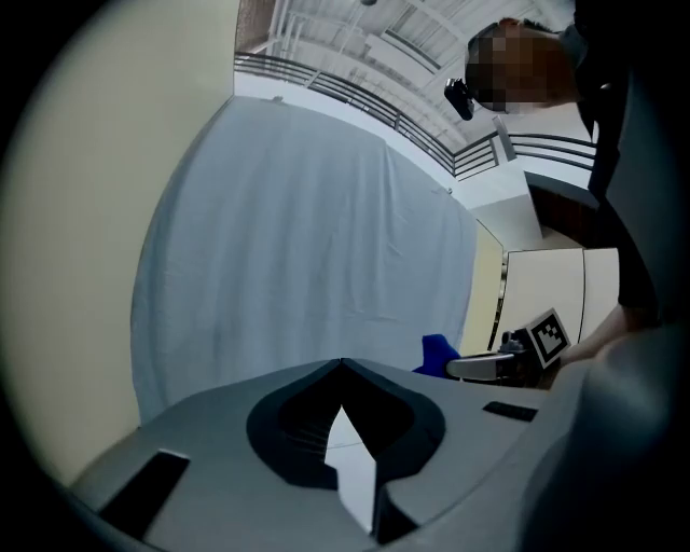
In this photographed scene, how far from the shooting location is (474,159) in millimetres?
1881

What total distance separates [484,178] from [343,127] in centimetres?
228.8

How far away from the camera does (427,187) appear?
86.0 centimetres

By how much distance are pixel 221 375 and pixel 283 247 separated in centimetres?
55.3

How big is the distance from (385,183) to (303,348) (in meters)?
0.832

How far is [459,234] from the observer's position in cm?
100.3

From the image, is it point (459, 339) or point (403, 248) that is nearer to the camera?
point (403, 248)

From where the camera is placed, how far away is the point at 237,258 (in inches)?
20.16

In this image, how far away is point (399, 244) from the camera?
2.488 ft

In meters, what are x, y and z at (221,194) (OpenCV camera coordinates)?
(-0.458, -0.295, 0.486)

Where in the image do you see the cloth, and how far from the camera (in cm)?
(437, 353), 21.7 cm

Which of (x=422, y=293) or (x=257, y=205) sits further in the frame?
(x=422, y=293)

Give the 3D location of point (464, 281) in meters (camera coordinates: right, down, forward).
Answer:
(0.870, 0.061, 1.029)

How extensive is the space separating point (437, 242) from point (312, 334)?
84.7 cm

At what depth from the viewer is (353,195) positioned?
2.187 feet

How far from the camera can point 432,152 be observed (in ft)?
6.909

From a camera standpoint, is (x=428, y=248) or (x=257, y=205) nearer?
(x=257, y=205)

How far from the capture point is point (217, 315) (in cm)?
48.5
